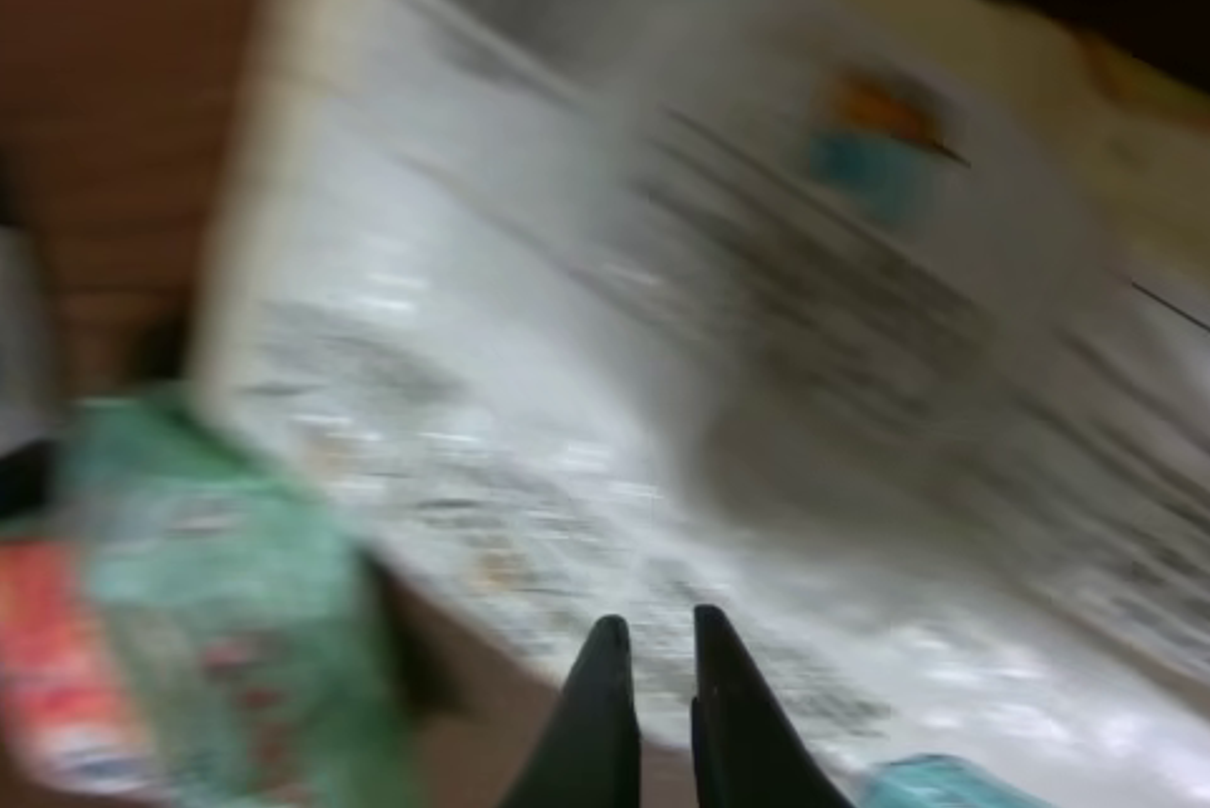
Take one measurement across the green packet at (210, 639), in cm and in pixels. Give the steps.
Real span ≈ 5.9 cm
Edge pixels: (124, 674), (364, 577)
Apparent span = √((364 - 124)² + (674 - 577)²) = 259 px
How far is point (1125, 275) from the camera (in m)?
0.112
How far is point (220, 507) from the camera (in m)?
0.164
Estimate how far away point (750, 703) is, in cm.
7.2
